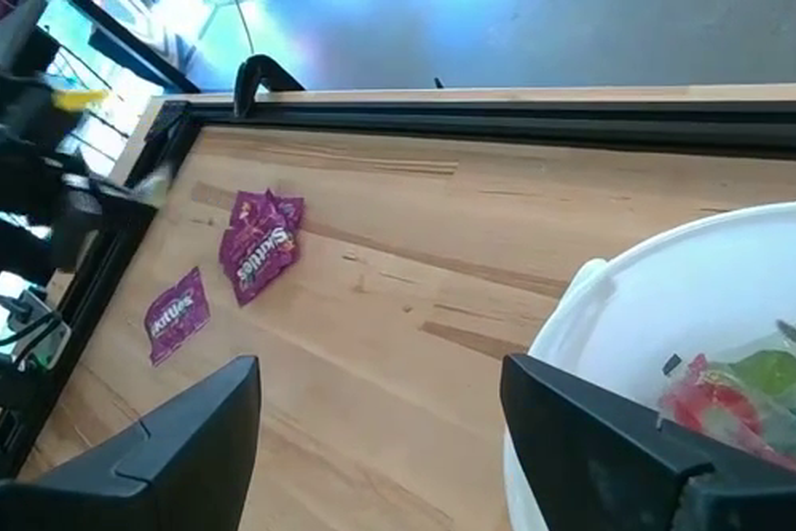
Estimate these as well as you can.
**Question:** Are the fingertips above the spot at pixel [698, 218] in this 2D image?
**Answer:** no

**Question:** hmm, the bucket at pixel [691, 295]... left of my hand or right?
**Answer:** right

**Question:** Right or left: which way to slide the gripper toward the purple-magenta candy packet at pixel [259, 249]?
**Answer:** left

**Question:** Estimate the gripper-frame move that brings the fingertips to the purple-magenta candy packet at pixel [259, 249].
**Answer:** 8.3 cm left; 7.2 cm down; 33.8 cm forward

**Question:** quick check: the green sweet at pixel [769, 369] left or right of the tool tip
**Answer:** right

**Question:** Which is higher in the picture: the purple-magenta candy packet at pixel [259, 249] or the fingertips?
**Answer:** the purple-magenta candy packet at pixel [259, 249]

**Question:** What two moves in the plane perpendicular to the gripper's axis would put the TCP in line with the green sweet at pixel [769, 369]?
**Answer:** 15.1 cm right; 4.1 cm down

